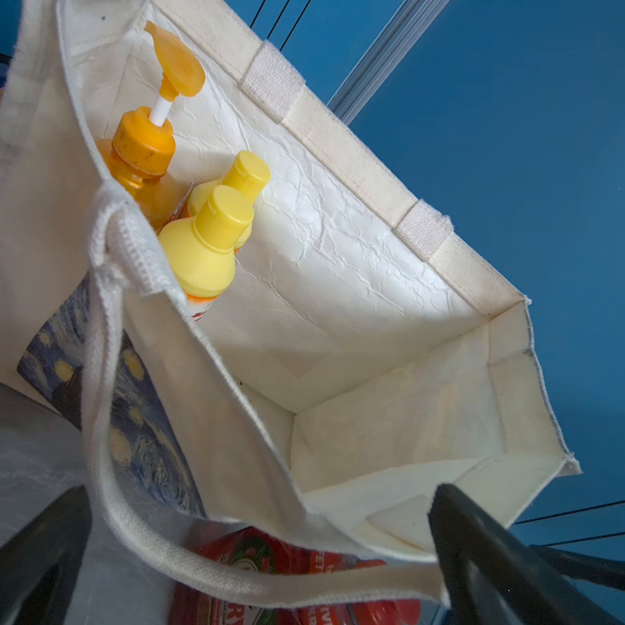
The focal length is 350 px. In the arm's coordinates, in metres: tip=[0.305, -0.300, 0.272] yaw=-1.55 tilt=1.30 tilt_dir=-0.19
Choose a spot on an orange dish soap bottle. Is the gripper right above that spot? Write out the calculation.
Orange dish soap bottle: at (137, 152)
Spot straight below the gripper: (46, 601)
Gap right in the picture ≈ -0.068 m, ignoring height (the point only appears right of the landing spot because of the viewpoint)
Gap up in the picture ≈ 0.182 m
Picture right, in the arm's axes = (cos(yaw), sin(yaw)) = (cos(-1.55), sin(-1.55)) = (0.021, -1.000)
Picture up, in the arm's axes = (-sin(yaw), cos(yaw)) = (1.000, 0.021)
Move = gap right * picture right + gap up * picture up = -0.068 * (0.021, -1.000) + 0.182 * (1.000, 0.021) = (0.181, 0.072) m
Target = tip + move = (0.305, -0.300) + (0.181, 0.072) = (0.486, -0.228) m
Distance to move = sqrt(0.181^2 + 0.072^2) = 0.195 m
Lined up (within 0.02 m)? 0.195 >= 0.02, so no
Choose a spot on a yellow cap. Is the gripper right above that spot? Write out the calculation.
Yellow cap: at (224, 217)
Spot straight below the gripper: (46, 601)
Gap right in the picture ≈ -0.013 m, ignoring height (the point only appears right of the landing spot because of the viewpoint)
Gap up in the picture ≈ 0.145 m
Picture right, in the arm's axes = (cos(yaw), sin(yaw)) = (cos(-1.55), sin(-1.55)) = (0.021, -1.000)
Picture up, in the arm's axes = (-sin(yaw), cos(yaw)) = (1.000, 0.021)
Move = gap right * picture right + gap up * picture up = -0.013 * (0.021, -1.000) + 0.145 * (1.000, 0.021) = (0.145, 0.016) m
Target = tip + move = (0.305, -0.300) + (0.145, 0.016) = (0.450, -0.284) m
Distance to move = sqrt(0.145^2 + 0.016^2) = 0.146 m
Lined up (within 0.02 m)? 0.146 >= 0.02, so no
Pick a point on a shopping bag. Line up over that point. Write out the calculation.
Shopping bag: at (349, 387)
Spot straight below the gripper: (46, 601)
Gap right in the picture ≈ 0.225 m
Gap up in the picture ≈ 0.185 m
Picture right, in the arm's axes = (cos(yaw), sin(yaw)) = (cos(-1.55), sin(-1.55)) = (0.021, -1.000)
Picture up, in the arm's axes = (-sin(yaw), cos(yaw)) = (1.000, 0.021)
Move = gap right * picture right + gap up * picture up = 0.225 * (0.021, -1.000) + 0.185 * (1.000, 0.021) = (0.190, -0.221) m
Target = tip + move = (0.305, -0.300) + (0.190, -0.221) = (0.495, -0.521) m
Distance to move = sqrt(0.190^2 + (-0.221)^2) = 0.291 m
Lined up to begin with (within 0.02 m)? 0.291 >= 0.02, so no
